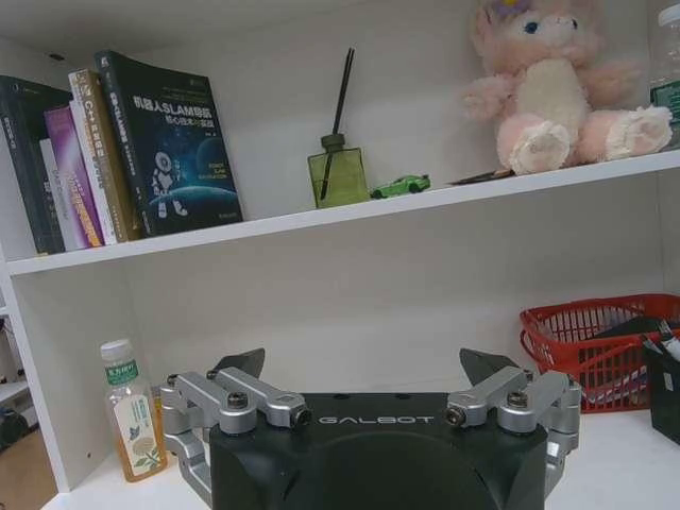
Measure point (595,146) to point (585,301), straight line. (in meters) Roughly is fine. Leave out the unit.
0.30
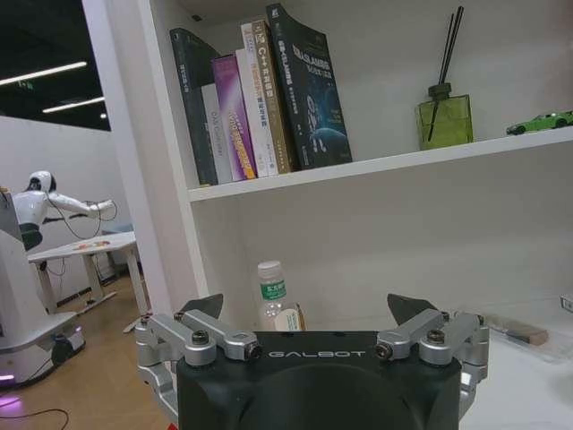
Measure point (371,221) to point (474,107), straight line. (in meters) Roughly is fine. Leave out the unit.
0.30
